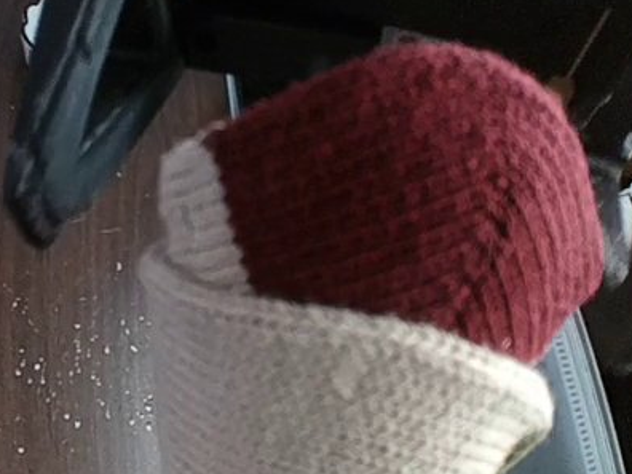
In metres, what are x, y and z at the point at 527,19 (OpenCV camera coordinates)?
(0.049, -0.050, 0.111)

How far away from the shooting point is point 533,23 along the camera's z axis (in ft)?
0.366

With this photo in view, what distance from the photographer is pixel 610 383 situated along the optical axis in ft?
2.614

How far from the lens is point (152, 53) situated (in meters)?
0.113

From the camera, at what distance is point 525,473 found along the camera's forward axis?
1.807ft

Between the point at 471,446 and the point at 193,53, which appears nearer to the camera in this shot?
the point at 471,446

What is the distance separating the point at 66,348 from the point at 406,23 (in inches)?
13.22

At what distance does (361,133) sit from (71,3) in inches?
2.13

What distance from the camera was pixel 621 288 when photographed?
0.082 metres

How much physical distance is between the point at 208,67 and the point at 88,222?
0.320 metres

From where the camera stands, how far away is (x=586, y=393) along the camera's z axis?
0.697 metres

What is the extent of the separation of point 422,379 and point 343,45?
0.098 meters

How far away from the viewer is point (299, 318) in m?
0.047

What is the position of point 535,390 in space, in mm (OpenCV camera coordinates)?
(22, 15, 50)

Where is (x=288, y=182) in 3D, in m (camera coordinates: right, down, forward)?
(-0.003, -0.005, 0.049)

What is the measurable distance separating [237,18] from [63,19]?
58 mm

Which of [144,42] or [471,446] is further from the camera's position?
[144,42]

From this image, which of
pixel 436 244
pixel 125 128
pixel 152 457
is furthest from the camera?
pixel 152 457

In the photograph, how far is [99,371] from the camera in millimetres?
362

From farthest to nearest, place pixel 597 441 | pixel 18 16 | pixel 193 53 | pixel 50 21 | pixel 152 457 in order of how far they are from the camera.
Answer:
pixel 597 441 → pixel 18 16 → pixel 152 457 → pixel 193 53 → pixel 50 21

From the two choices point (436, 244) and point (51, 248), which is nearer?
point (436, 244)

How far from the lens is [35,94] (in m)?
0.069

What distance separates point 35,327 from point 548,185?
382 millimetres
